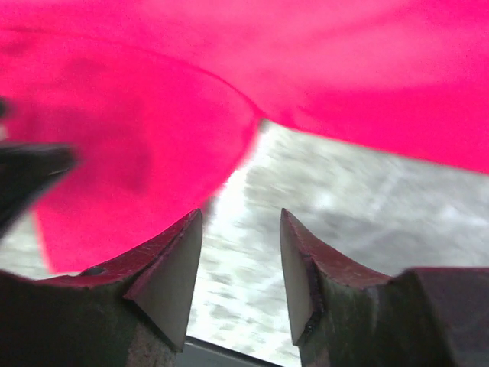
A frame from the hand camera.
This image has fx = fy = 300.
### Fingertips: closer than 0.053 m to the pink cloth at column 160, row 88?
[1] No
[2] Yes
1

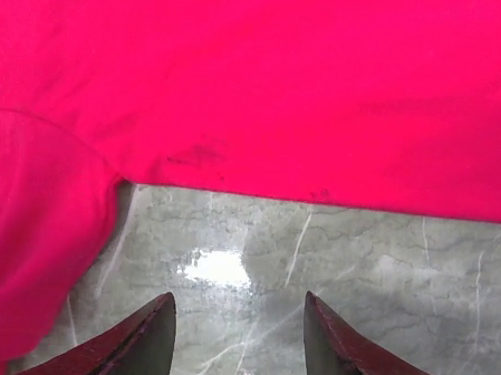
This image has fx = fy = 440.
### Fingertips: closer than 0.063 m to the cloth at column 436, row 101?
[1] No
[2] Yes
1

